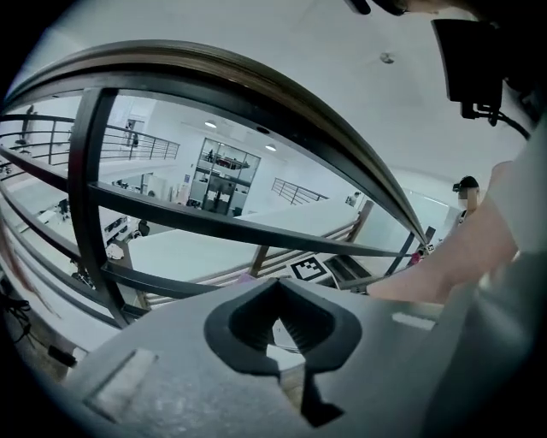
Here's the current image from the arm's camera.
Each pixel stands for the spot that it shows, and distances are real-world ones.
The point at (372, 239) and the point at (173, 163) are 8.90 m apart.
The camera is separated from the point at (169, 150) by 4.60 m.
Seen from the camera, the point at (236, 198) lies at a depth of 7.62 m.
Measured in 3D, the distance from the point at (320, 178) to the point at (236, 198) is 5.09 m.
